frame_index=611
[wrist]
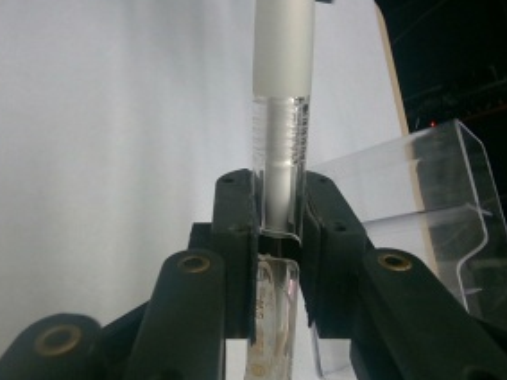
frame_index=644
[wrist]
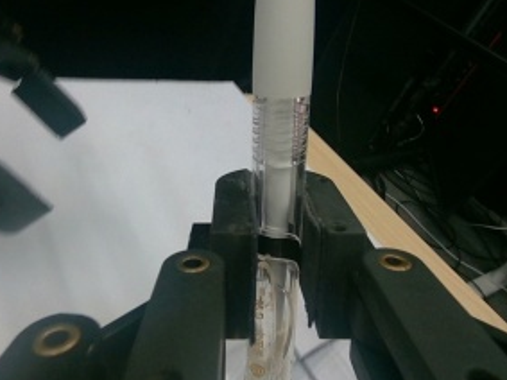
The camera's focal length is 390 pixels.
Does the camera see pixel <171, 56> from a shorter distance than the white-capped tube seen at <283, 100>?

No

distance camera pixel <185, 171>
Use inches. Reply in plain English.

Pixel <185, 171> lies at roughly 14.9 inches from the camera.

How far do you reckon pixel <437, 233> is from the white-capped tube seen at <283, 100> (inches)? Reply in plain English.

The distance separating pixel <437, 233> and the white-capped tube seen at <283, 100> is roughly 69.0 inches.

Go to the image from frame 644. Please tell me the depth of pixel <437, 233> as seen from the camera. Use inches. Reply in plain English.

The depth at pixel <437, 233> is 64.9 inches.

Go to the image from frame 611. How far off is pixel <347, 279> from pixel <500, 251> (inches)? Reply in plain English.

From pixel <500, 251> to pixel <347, 279> it is 7.7 inches.

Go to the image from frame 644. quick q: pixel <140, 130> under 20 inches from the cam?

Yes

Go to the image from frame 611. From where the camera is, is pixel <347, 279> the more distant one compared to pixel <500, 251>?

No

